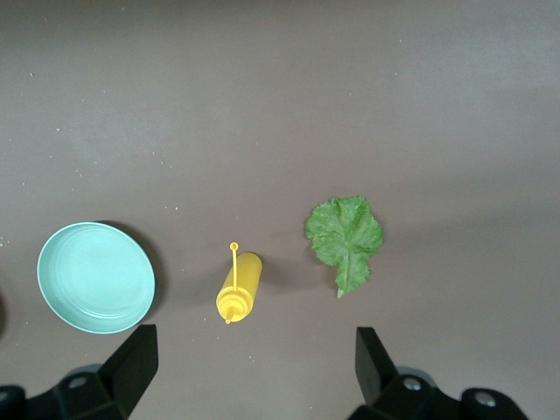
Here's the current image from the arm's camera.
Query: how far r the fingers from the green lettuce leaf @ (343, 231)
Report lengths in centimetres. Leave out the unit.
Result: 40
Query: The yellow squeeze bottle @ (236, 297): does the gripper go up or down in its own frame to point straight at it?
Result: down
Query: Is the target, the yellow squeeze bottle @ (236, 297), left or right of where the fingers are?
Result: left
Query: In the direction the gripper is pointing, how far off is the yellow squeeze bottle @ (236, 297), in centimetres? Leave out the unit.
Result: 12
